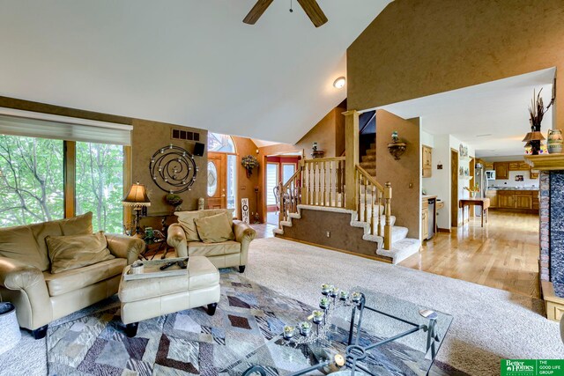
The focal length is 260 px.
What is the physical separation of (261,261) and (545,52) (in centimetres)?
446

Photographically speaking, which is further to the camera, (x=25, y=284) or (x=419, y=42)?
(x=419, y=42)

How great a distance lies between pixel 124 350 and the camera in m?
2.00

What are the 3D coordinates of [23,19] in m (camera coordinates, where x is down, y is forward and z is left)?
(-1.79, 2.75, 2.75)

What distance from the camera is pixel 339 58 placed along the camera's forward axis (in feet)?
16.7

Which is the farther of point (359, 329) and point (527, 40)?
point (527, 40)

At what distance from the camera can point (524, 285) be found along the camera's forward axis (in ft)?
10.6

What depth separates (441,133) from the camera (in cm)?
649

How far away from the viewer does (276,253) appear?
4691 mm

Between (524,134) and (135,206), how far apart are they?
9.02 meters

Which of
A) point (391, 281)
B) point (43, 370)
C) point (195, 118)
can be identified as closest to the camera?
point (43, 370)

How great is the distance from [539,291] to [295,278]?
2892mm

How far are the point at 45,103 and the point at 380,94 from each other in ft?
17.0

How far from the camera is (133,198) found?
3.48 meters

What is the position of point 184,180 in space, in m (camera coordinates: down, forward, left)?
(-0.15, 5.46, 2.06)

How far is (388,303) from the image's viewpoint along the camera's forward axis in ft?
6.96

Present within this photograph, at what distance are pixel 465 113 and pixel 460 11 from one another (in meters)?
1.89

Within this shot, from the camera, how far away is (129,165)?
479 centimetres

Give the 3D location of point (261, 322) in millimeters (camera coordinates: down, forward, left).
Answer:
(1243, 2381, 191)

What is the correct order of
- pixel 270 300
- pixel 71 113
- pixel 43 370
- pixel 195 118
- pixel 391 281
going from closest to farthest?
pixel 43 370 < pixel 270 300 < pixel 391 281 < pixel 71 113 < pixel 195 118

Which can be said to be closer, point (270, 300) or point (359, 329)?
point (359, 329)

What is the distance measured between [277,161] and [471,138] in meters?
5.68

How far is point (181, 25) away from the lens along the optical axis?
3.40 m
